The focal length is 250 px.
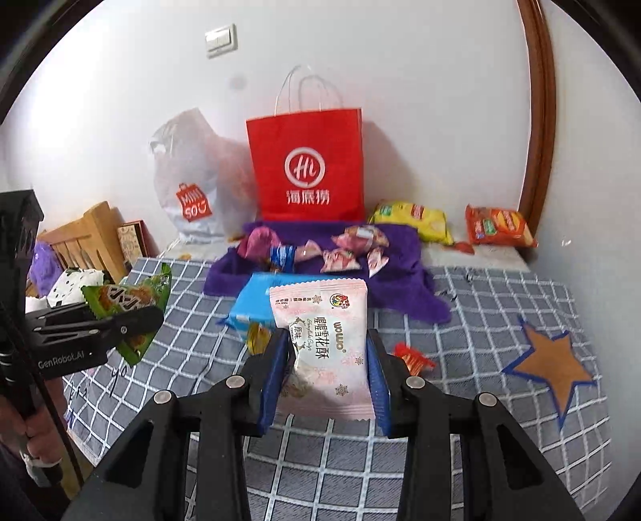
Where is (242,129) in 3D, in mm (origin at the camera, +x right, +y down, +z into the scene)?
(-208, -359, 522)

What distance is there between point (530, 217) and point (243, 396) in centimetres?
75.0

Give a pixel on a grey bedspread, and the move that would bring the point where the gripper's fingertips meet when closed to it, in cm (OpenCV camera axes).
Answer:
(501, 305), offset (28.7, 1.7, 19.8)

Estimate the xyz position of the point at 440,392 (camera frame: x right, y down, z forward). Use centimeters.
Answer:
(3.9, 4.1, 7.1)

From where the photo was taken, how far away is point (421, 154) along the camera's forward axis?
50.8 centimetres

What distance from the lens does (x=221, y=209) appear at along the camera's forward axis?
0.507 metres

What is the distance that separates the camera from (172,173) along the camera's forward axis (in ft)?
1.458

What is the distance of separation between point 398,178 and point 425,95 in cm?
22.3

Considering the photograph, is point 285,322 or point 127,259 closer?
point 285,322

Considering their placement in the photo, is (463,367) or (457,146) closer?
(463,367)

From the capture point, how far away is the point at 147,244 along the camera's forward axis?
80.2 cm

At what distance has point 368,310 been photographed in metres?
0.353

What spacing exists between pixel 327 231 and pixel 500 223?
42.0 centimetres

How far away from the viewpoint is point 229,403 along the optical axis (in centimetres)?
6.6

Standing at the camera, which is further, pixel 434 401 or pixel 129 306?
pixel 129 306

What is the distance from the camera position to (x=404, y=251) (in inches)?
16.91

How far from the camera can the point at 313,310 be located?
0.396 feet

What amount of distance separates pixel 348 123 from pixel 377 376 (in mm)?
434
